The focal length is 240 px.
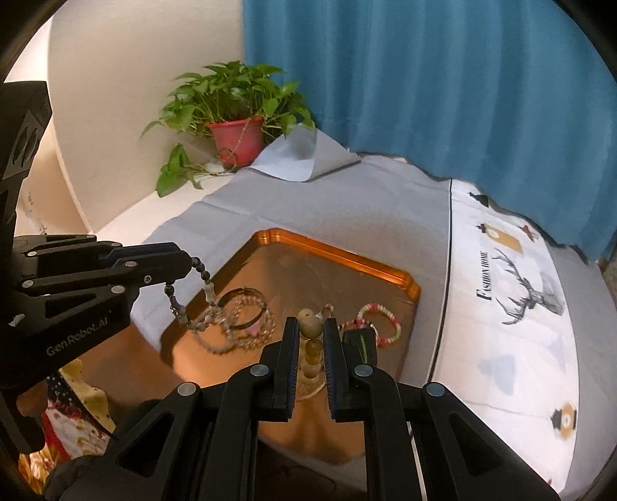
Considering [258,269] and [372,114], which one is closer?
[258,269]

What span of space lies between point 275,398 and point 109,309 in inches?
2.93

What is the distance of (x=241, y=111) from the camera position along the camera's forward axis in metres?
0.496

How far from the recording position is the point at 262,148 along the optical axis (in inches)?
22.69

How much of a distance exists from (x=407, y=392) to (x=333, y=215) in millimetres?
388

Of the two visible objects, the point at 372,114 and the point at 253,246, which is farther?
the point at 372,114

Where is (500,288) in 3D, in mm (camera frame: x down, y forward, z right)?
(46, 298, 317)

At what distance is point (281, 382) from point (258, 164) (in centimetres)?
58.4

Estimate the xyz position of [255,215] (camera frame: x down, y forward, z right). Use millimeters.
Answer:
(-85, 430, -100)

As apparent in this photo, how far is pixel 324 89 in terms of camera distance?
527 mm

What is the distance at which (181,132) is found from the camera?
52.6 cm

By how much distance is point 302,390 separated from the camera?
21.1 cm

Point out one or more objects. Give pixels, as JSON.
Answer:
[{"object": "dark bead bracelet", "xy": [191, 299]}]

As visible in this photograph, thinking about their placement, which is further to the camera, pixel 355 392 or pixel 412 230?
pixel 412 230

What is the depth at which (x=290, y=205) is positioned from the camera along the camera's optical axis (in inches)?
17.95

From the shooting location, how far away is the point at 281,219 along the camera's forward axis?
1.376 ft

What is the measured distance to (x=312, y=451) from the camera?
0.166 m

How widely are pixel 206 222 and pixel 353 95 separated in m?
0.515
